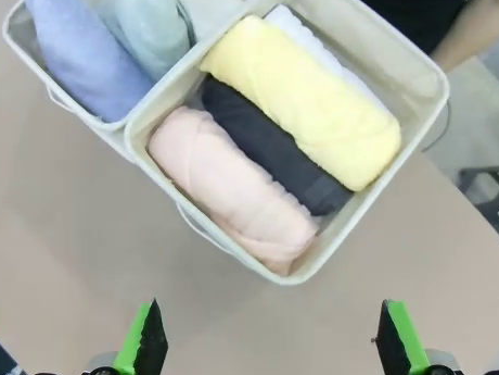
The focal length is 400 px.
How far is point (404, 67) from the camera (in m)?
0.403
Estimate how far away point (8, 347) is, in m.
0.441
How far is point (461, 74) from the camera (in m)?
1.539
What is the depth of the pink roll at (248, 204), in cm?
42.5
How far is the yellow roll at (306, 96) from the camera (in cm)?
40.0
